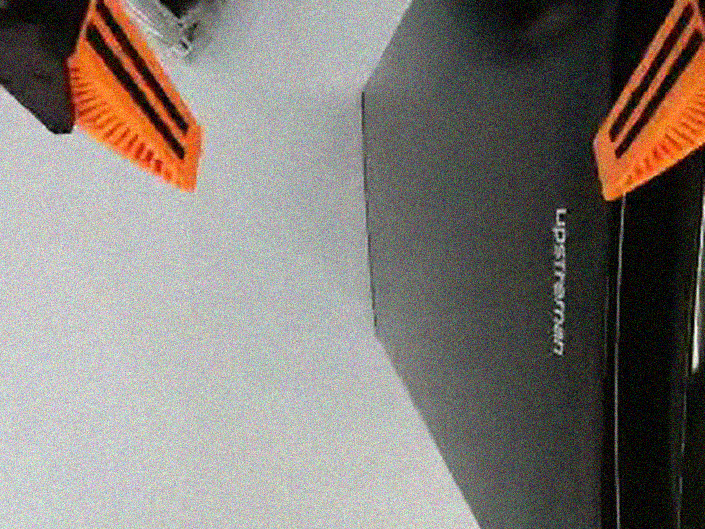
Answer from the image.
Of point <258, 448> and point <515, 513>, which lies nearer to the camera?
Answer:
Point <515, 513>.
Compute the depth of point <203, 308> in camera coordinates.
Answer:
Approximately 0.964 meters.
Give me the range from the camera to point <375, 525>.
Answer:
Approximately 1.068 meters.
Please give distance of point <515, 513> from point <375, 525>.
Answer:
Approximately 0.847 meters.
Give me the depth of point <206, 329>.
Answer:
Approximately 0.970 meters.
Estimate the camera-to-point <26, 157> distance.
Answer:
Approximately 0.898 meters.
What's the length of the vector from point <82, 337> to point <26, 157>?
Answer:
Approximately 0.323 meters.
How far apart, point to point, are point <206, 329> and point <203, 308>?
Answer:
Approximately 0.041 meters.
